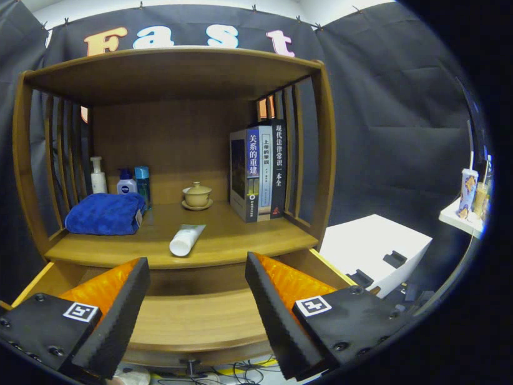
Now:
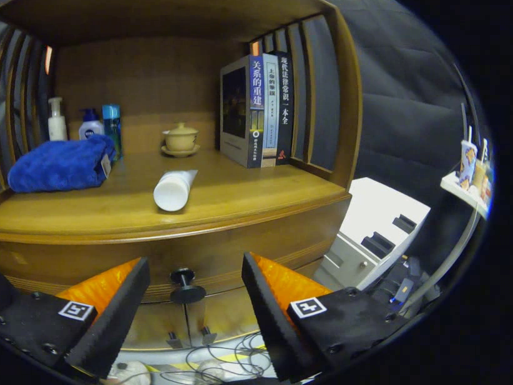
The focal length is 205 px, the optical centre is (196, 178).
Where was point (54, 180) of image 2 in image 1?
[102, 229]
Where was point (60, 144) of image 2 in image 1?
[103, 197]
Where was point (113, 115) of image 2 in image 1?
[143, 176]
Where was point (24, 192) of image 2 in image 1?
[78, 233]
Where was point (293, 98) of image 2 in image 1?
[286, 161]
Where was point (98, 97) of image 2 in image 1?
[130, 153]
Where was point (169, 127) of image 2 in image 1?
[189, 185]
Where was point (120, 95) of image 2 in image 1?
[148, 153]
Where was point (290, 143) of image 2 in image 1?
[284, 200]
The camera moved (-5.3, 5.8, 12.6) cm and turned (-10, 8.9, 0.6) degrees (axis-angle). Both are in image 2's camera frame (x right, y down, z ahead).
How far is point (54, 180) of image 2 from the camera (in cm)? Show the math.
Match in image 1: (102, 229)
Lens distortion: too large to triangulate
Depth by eye ≈ 25.6 cm
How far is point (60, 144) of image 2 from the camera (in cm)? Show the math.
Match in image 1: (103, 197)
Lens distortion: too large to triangulate
Depth by eye ≈ 35.7 cm
